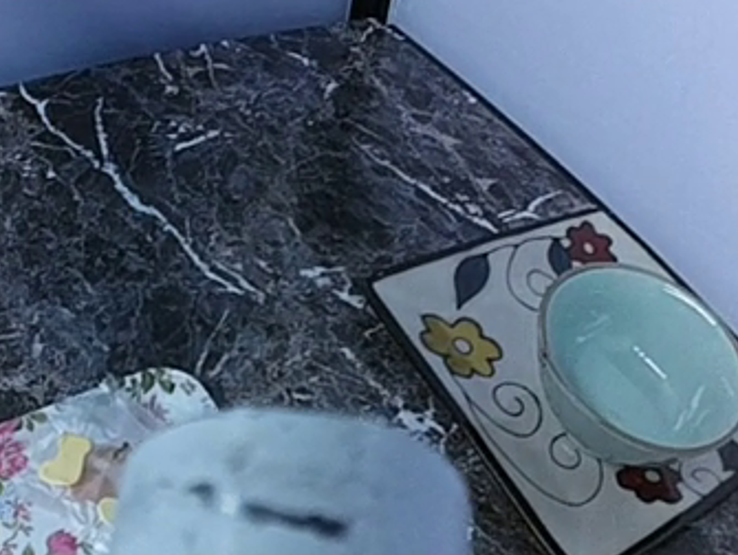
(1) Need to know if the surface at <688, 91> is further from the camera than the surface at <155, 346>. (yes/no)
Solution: Yes.
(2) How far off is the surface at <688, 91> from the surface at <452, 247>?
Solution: 0.212m.
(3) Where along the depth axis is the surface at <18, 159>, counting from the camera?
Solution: 0.478m.
